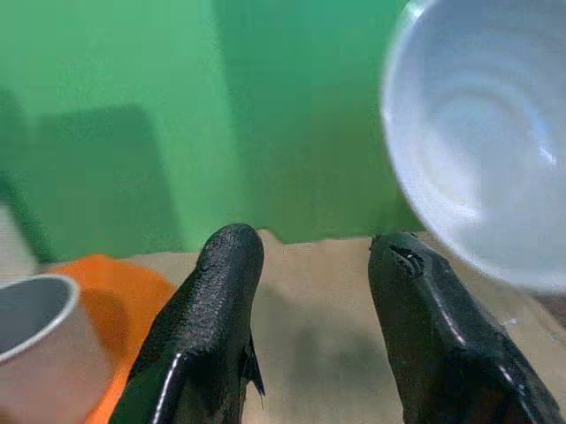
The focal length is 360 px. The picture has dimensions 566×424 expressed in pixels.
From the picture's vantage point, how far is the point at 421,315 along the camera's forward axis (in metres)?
0.067

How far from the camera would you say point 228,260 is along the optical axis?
0.250ft

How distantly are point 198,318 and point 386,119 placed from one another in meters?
0.146

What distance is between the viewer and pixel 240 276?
74 millimetres

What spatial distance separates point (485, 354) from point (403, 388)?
2.2cm

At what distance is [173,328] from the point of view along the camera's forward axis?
6.1cm

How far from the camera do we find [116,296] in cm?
32.0

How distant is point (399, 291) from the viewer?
0.253ft

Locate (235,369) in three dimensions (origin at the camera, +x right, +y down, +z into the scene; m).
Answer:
(-0.010, 0.030, 0.068)

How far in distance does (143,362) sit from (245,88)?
358 millimetres

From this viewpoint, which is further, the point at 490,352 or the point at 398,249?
the point at 398,249

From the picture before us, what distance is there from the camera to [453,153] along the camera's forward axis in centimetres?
22.8

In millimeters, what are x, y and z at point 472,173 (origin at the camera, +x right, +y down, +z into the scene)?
(120, -25, 231)

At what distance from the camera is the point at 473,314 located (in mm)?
62

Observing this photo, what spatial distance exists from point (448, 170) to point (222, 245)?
189 mm

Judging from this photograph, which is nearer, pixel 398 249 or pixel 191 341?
pixel 191 341

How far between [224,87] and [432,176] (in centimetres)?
24.8

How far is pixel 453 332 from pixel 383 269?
30 millimetres

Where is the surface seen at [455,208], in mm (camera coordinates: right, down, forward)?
(105, -2, 224)

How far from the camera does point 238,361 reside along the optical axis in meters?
0.070
